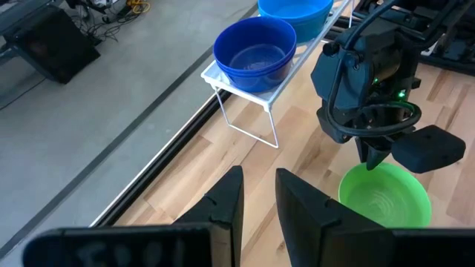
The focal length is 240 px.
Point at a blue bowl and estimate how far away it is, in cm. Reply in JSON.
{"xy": [256, 44], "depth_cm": 39.9}
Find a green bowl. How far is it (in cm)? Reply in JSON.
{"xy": [381, 192], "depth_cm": 38.6}
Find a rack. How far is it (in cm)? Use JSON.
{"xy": [213, 75], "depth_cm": 39.5}
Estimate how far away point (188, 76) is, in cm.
195.1
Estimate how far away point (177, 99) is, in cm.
182.3
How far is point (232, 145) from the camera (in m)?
0.50
